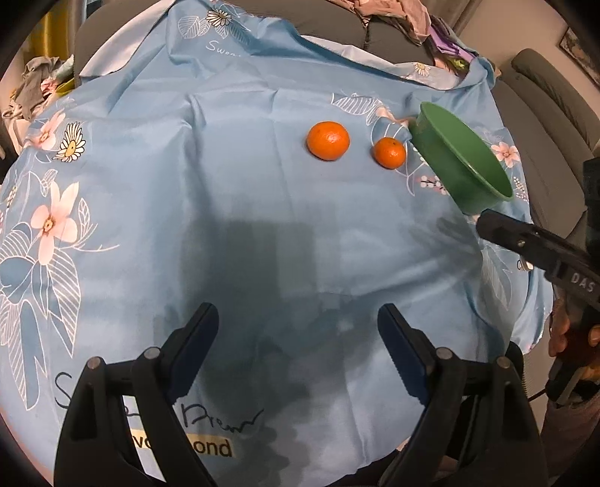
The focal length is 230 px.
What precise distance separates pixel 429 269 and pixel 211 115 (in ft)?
0.95

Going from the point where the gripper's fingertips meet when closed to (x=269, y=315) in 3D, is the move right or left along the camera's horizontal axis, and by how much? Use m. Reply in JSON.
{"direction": "left", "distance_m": 0.021}

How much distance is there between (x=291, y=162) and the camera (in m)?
0.23

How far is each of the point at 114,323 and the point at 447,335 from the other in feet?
0.92

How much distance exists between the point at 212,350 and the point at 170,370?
0.07 metres

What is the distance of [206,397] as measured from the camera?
0.341ft

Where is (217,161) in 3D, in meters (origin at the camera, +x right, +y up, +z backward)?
(-0.082, 0.082, -0.205)

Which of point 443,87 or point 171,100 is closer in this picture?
point 171,100

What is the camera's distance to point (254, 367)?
0.417ft

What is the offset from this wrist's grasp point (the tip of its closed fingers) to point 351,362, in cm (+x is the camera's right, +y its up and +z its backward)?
(3.5, -4.6, -1.0)

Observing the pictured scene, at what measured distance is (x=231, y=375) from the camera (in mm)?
119

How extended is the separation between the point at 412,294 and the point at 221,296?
15.0 centimetres

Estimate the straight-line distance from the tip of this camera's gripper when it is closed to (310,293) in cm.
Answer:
3.7

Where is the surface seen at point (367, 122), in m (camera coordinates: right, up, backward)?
(0.102, 0.187, -0.305)

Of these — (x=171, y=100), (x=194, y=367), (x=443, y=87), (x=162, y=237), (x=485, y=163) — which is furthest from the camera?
(x=443, y=87)

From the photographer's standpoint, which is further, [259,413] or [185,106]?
[185,106]

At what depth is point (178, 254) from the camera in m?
0.15

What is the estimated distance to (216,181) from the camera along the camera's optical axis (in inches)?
7.61

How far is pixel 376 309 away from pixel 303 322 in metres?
0.06

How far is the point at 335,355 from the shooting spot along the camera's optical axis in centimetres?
14.2

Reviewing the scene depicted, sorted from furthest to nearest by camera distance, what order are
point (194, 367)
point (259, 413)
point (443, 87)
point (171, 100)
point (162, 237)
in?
point (443, 87)
point (171, 100)
point (162, 237)
point (259, 413)
point (194, 367)

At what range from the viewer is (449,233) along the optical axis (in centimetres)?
22.0

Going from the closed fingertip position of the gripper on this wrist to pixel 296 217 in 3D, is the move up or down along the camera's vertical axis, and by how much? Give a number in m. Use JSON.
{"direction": "up", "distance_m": 0.059}

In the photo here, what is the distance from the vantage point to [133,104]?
7.33 inches

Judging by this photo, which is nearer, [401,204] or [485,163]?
[401,204]

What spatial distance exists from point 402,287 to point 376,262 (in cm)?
3.3

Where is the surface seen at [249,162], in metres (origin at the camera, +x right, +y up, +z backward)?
(-0.052, 0.083, -0.215)
